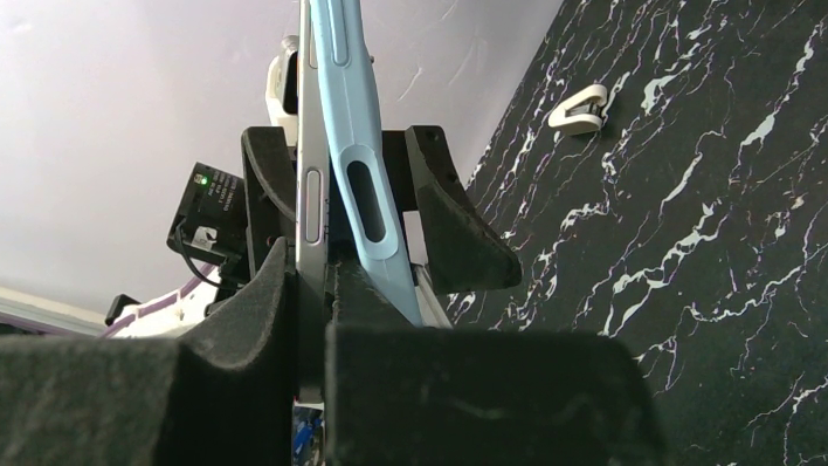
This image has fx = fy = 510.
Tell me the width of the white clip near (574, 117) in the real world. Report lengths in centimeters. 5
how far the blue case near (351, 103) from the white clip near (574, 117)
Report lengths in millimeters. 514
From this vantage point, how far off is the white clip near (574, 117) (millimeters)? 558
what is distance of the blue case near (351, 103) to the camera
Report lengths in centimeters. 12
